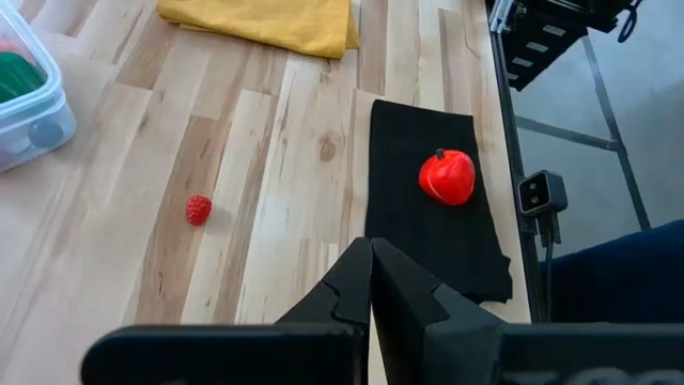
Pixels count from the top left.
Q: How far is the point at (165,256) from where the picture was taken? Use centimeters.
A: Somewhere near 31.0 centimeters.
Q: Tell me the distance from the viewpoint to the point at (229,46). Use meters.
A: Roughly 0.423 meters.
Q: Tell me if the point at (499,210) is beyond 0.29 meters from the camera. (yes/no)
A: Yes.
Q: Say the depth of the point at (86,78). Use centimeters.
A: Roughly 35.7 centimeters.
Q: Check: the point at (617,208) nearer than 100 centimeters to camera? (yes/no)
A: No.
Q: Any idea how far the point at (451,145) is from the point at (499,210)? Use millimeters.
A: They're about 100 millimeters apart.
